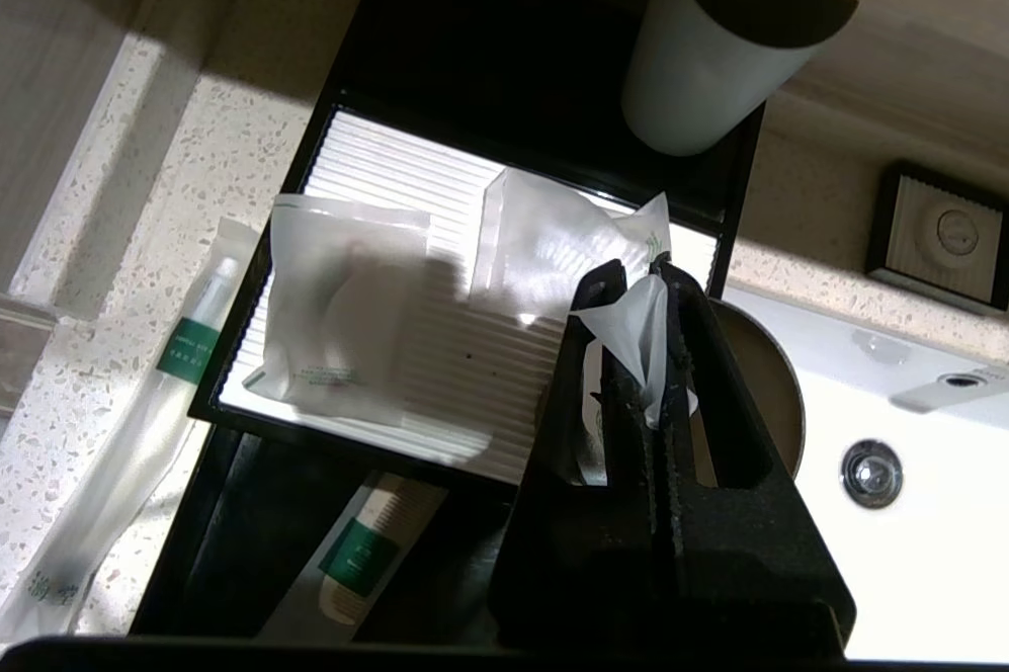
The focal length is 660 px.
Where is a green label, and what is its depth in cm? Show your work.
Position in the image: (192, 341)
Opposite edges: (176, 376), (199, 323)
Span in pixels = sqrt((199 - 176)^2 + (376 - 323)^2) = 58 px
True span: about 2.8 cm
Distance from the camera = focal length * true span / span in pixels = 660 * 2.8 / 58 = 31.9 cm
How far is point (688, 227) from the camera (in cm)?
33.7
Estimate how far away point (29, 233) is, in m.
0.295
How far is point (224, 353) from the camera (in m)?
0.282
